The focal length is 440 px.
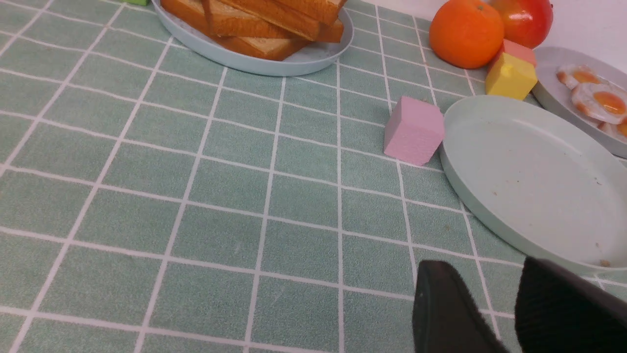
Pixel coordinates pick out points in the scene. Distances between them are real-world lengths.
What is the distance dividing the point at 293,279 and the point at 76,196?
126mm

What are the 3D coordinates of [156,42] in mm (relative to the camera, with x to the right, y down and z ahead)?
(-130, -113, 359)

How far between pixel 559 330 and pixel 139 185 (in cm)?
22.7

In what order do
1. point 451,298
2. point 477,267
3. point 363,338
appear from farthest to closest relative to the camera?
point 477,267
point 363,338
point 451,298

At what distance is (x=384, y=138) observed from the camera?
1.149 ft

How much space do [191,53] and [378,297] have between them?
0.247m

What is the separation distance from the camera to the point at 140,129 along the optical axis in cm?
28.9

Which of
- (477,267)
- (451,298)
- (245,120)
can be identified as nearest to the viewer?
(451,298)

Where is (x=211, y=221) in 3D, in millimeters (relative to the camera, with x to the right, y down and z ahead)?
(-61, 23, 256)

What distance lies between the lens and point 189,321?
0.212 m

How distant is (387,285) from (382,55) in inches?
10.83

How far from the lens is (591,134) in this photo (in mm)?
441

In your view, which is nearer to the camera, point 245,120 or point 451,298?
point 451,298

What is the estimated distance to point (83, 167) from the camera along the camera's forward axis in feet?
0.840

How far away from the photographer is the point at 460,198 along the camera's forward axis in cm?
33.5

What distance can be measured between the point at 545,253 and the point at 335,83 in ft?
0.707

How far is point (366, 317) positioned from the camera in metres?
0.240

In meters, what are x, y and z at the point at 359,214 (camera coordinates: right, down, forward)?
(0.029, 0.021, 0.292)

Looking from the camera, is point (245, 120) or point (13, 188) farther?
point (245, 120)

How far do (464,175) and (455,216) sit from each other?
0.156ft

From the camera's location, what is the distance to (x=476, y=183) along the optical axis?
34.5cm

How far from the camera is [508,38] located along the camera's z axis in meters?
0.494

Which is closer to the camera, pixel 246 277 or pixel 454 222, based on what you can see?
pixel 246 277
